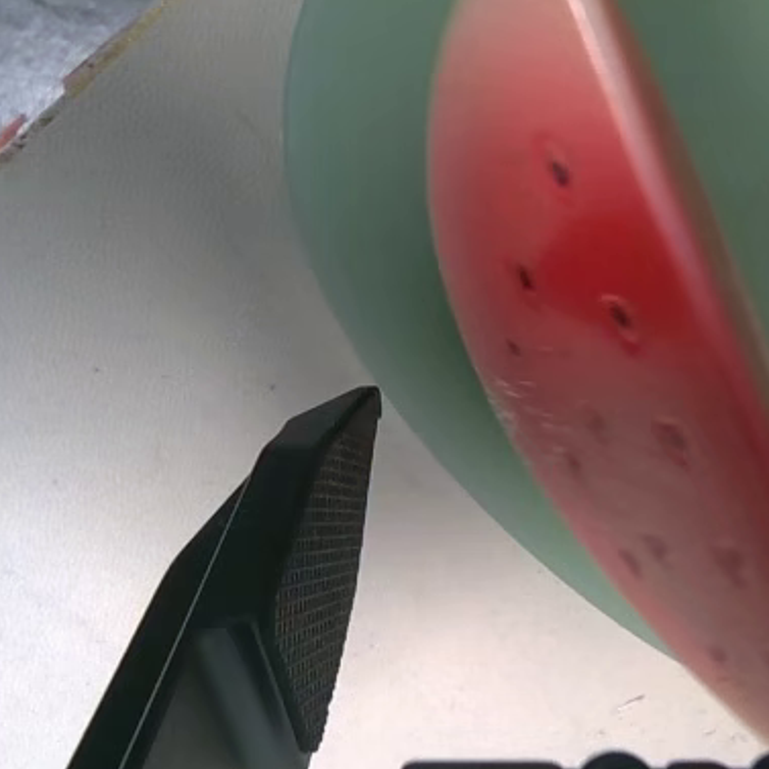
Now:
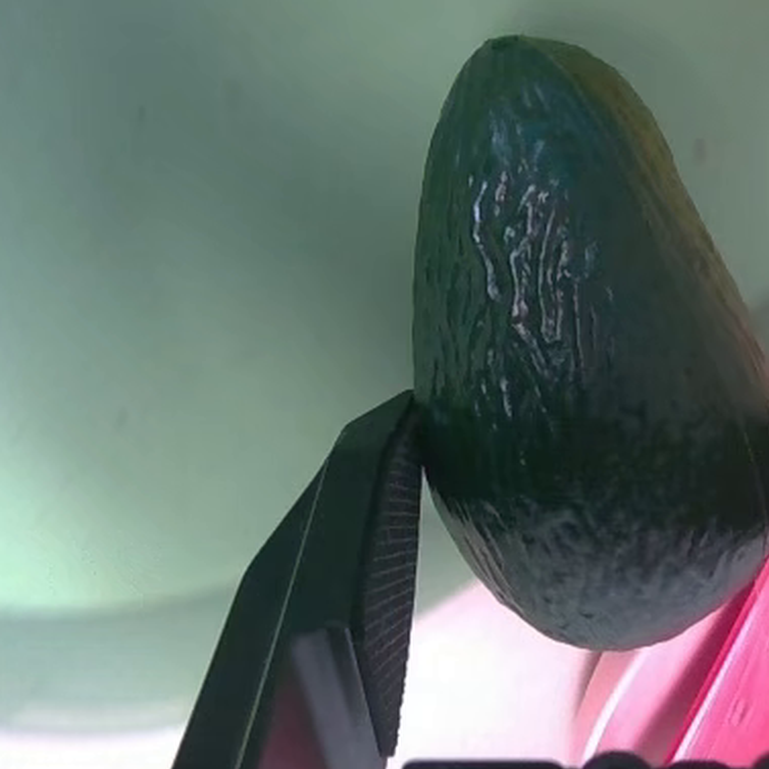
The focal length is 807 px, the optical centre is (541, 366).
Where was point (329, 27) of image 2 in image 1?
out of view
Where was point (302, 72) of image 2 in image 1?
out of view
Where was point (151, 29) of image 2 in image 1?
out of view
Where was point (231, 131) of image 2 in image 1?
out of view
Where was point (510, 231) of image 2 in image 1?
out of view
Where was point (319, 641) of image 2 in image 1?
on the gripper
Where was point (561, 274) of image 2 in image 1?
out of view
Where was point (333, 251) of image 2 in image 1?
out of view
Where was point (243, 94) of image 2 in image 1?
out of view
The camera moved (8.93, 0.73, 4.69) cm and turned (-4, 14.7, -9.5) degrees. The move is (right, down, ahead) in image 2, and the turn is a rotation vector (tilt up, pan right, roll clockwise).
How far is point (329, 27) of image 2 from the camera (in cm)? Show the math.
Same point in image 1: out of view, so can't triangulate
Depth ≈ 12.8 cm
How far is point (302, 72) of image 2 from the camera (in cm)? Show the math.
Same point in image 1: out of view, so can't triangulate
Depth ≈ 13.0 cm
